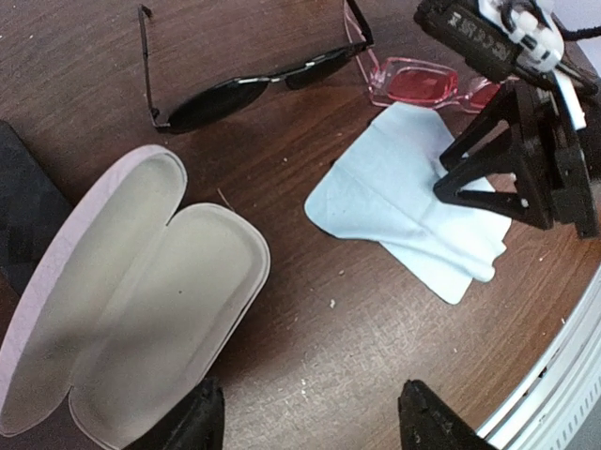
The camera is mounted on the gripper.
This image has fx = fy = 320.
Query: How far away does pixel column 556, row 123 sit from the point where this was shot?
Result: 11.5 centimetres.
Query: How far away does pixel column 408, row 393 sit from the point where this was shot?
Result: 8.7 centimetres.
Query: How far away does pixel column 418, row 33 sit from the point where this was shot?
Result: 24.3 centimetres.
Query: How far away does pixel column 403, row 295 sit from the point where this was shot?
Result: 19.6 centimetres.
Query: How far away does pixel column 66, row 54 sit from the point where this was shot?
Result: 17.7 centimetres.
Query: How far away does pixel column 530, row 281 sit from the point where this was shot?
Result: 22.0 centimetres.
